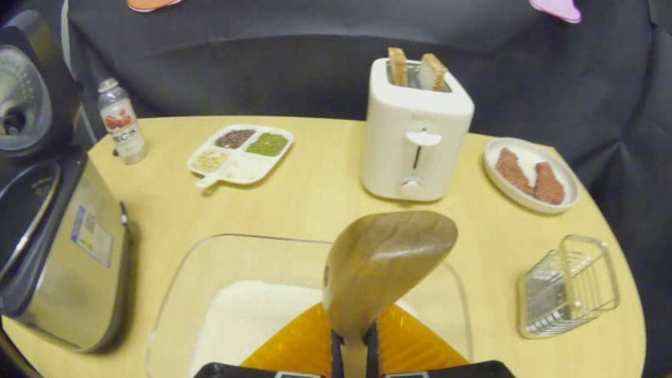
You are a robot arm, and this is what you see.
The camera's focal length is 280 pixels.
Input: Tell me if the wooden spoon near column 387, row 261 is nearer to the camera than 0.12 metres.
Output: yes
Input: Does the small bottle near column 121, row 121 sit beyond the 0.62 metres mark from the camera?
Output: no
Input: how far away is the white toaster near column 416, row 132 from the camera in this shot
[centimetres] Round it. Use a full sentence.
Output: The z-distance from the camera to the white toaster near column 416, row 132 is 29 centimetres.
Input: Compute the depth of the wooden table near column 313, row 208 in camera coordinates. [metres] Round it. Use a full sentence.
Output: The distance from the camera to the wooden table near column 313, row 208 is 0.37 metres.
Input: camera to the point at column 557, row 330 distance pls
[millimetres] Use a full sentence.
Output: In this image, the depth of the point at column 557, row 330 is roughly 184 millimetres.
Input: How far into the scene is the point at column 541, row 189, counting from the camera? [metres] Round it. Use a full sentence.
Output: Relative to the camera, the point at column 541, row 189 sits at a depth of 0.38 metres.
